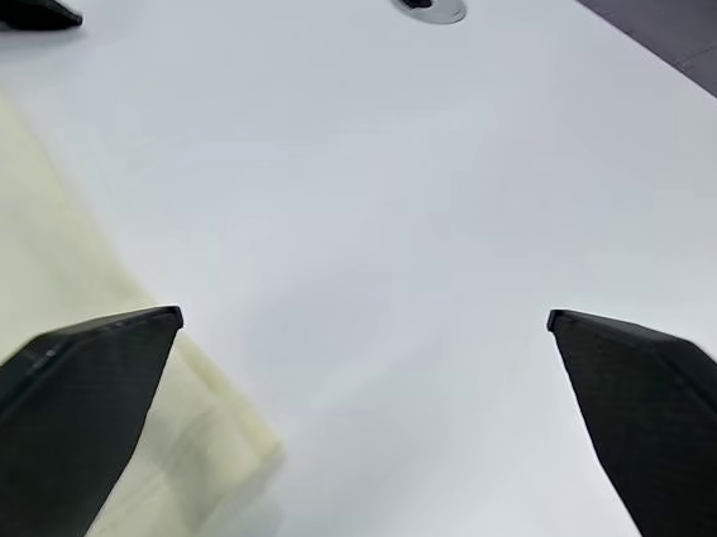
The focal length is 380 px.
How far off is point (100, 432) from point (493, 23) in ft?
1.26

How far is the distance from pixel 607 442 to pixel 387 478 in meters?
0.09

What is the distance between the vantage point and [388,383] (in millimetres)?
161

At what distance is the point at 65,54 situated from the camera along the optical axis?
0.24 m

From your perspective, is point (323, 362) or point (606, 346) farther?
point (323, 362)

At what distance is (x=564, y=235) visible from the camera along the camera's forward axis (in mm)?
215

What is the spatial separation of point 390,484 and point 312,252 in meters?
0.11

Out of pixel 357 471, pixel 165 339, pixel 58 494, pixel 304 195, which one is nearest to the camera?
pixel 58 494

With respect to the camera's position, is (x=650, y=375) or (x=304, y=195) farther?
(x=304, y=195)

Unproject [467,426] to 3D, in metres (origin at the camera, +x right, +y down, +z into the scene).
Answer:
(0.045, 0.066, 0.155)

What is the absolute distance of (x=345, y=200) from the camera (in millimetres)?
211

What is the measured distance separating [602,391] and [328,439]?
0.338 feet

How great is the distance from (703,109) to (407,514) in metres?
0.37

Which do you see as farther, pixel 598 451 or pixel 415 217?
pixel 415 217

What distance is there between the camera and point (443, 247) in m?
0.20

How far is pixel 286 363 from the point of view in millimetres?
161

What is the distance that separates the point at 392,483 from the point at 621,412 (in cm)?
9.7

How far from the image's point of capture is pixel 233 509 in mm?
130

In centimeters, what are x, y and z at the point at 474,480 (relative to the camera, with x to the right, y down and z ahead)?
(4.5, 8.3, 14.4)

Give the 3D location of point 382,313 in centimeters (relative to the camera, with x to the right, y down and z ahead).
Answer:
(1.1, 2.1, 17.8)

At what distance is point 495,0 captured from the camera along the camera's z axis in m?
0.35

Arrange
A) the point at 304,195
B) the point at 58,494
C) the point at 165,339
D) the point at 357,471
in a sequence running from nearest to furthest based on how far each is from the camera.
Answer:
the point at 58,494 < the point at 165,339 < the point at 357,471 < the point at 304,195

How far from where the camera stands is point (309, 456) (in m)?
0.14
